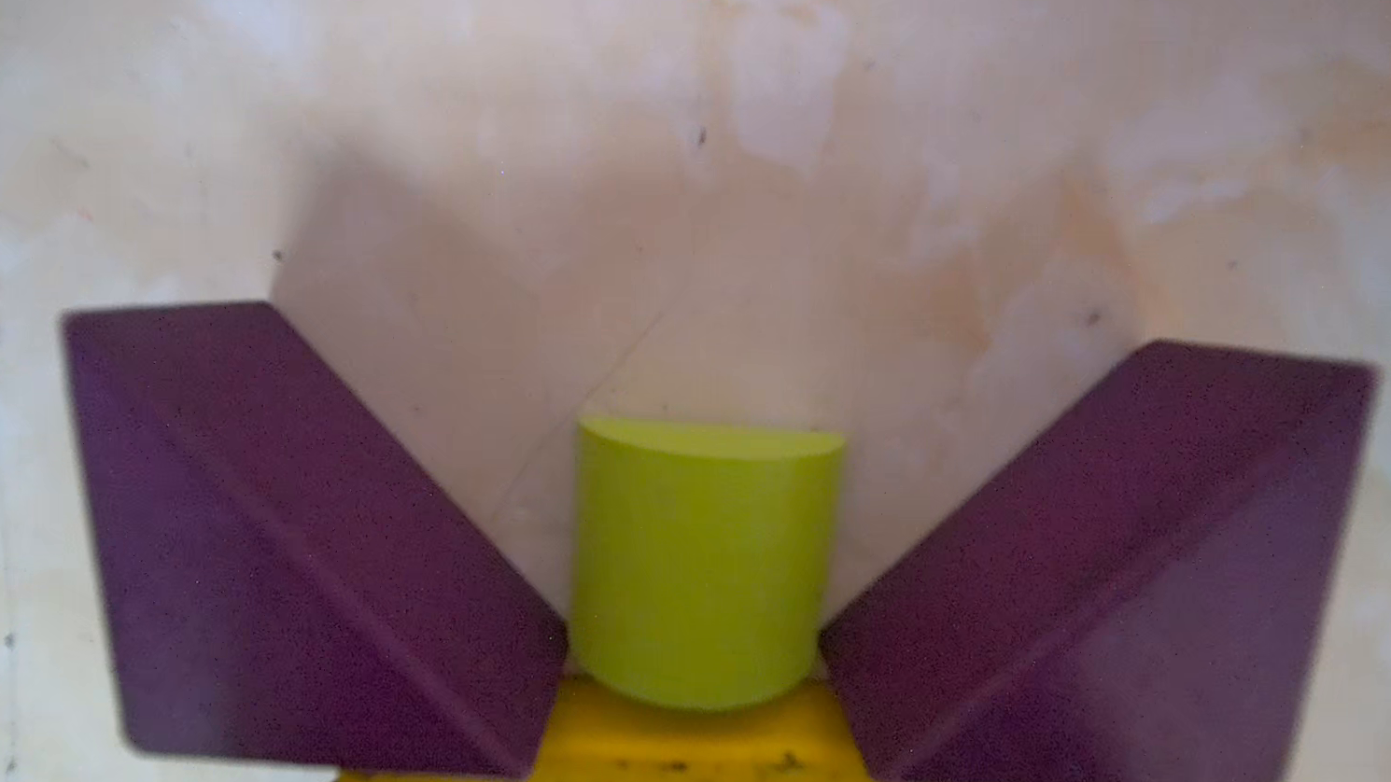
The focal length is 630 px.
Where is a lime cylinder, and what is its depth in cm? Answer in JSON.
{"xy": [701, 621], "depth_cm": 7.3}
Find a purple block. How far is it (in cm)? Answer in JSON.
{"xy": [1081, 645], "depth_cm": 6.1}
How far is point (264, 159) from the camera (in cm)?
8.1
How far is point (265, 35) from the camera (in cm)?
7.9
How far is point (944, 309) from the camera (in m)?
0.085
